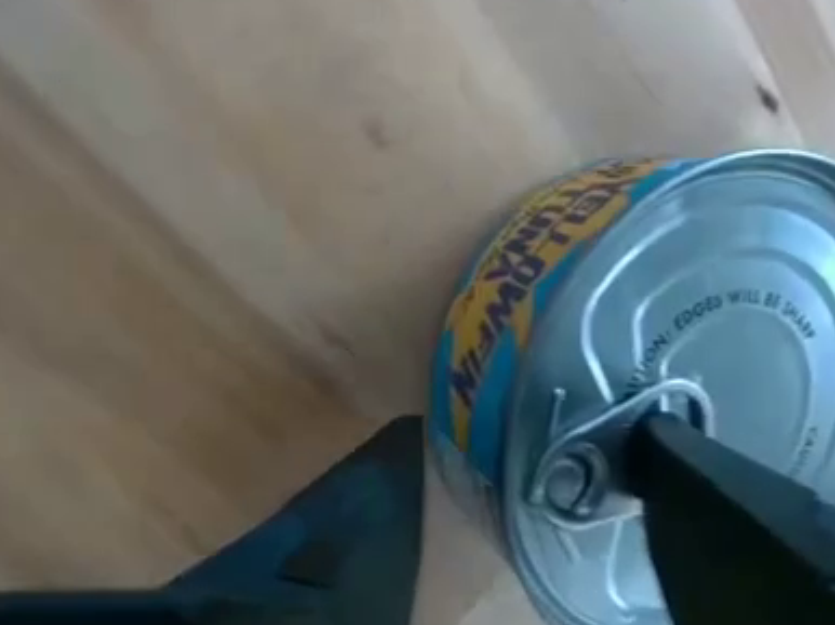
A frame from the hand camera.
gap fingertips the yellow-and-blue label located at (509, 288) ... 0.027 m
